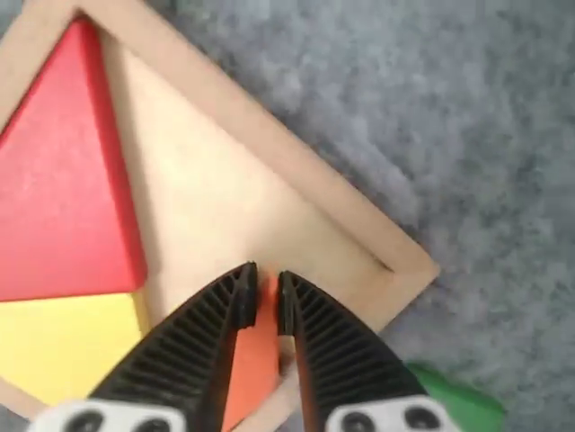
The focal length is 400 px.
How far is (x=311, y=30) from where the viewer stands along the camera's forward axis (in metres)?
0.102

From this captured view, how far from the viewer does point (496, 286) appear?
12.5 centimetres

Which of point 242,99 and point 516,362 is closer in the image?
point 242,99

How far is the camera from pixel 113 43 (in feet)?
0.328

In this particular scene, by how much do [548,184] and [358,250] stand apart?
0.185 ft

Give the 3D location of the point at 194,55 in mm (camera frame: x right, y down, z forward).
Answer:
(-25, -39, 98)

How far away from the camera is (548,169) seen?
114mm

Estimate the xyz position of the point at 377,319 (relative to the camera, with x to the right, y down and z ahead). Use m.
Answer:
(0.025, 0.031, 0.123)

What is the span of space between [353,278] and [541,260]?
0.057m

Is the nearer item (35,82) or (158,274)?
(35,82)

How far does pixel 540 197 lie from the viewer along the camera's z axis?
11.7cm

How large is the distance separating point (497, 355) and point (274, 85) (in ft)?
0.364

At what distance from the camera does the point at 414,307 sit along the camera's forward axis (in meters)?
0.128

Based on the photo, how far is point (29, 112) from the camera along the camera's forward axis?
0.097m

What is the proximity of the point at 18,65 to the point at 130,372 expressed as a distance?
0.073 metres

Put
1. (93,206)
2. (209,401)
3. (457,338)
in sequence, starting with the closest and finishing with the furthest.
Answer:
(209,401) → (93,206) → (457,338)

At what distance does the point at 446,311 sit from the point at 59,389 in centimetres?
12.4

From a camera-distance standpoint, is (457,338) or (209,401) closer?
(209,401)

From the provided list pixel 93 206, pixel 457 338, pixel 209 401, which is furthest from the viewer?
pixel 457 338

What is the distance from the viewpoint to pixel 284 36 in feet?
0.335

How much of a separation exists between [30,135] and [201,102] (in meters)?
0.042

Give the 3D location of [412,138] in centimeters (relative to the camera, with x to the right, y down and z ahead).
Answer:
(3.2, -2.1, 11.0)

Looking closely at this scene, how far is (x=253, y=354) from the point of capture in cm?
12.5
